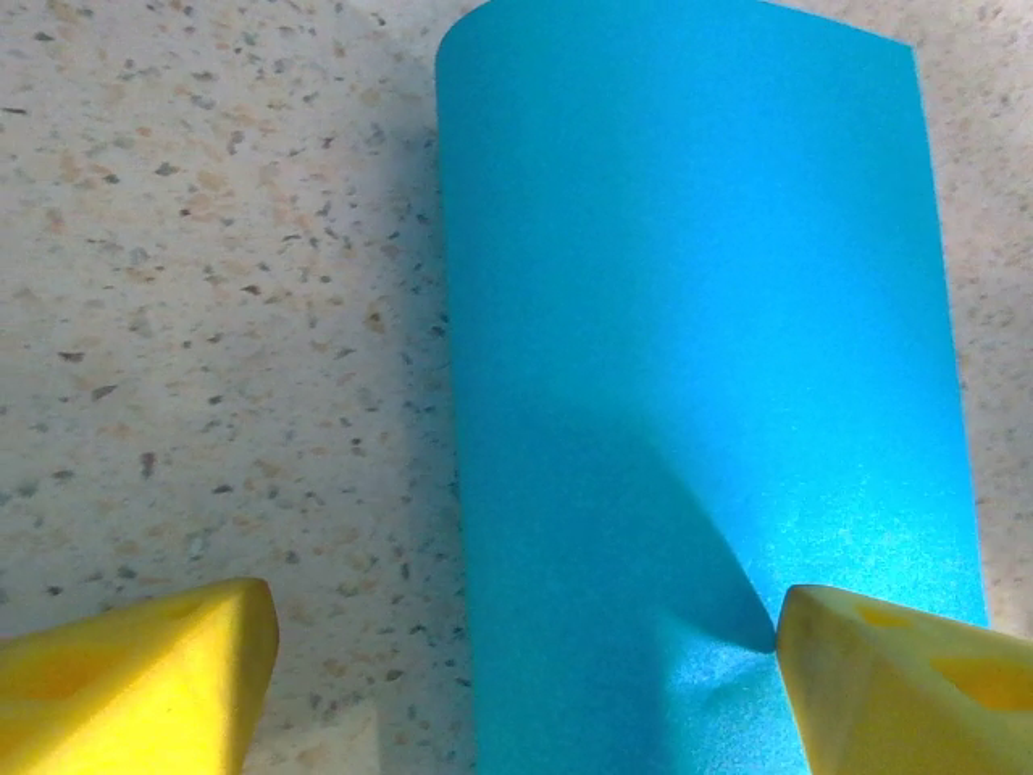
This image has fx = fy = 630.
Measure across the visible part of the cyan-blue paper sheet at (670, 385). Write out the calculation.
Actual size ~ 9.2 cm
Endpoints: (456, 399), (954, 367)
Size in the image = sqrt((954 - 456)**2 + (399 - 367)**2) = 499 px
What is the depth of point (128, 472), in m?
0.10
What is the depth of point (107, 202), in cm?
11.0
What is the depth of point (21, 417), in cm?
10.1
